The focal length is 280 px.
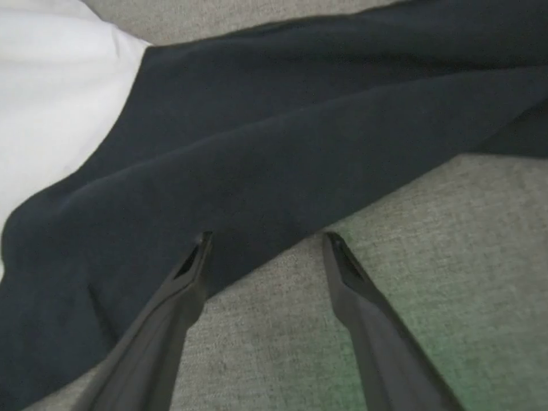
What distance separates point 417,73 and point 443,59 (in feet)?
0.036

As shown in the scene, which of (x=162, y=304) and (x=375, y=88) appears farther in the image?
(x=375, y=88)

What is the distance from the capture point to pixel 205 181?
0.373 ft

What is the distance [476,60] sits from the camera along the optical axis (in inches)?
4.28

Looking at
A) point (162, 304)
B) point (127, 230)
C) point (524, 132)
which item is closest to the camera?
point (162, 304)

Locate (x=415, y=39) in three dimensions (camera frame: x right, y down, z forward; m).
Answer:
(0.056, -0.066, 0.110)

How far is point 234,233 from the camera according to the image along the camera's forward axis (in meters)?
0.110

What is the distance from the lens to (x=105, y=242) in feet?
0.403

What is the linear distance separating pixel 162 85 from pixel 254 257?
0.096 meters

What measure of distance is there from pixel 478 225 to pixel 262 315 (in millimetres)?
81

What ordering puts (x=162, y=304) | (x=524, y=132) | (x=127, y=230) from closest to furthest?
(x=162, y=304) → (x=524, y=132) → (x=127, y=230)

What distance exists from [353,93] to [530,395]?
0.117 meters

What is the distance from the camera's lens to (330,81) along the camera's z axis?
12.1 cm

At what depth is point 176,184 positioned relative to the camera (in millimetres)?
116

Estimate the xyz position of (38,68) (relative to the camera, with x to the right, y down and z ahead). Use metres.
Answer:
(-0.138, -0.080, 0.157)

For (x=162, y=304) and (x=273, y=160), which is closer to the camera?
(x=162, y=304)

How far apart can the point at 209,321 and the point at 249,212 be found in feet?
0.141

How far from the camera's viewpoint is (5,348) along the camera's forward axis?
11.9 centimetres

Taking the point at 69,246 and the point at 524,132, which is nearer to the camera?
the point at 524,132

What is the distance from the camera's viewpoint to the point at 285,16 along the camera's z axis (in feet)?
0.453

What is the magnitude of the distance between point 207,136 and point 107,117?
58 mm

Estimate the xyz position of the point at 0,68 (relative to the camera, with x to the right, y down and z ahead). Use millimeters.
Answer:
(-173, -86, 166)

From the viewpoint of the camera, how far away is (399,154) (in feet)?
0.341
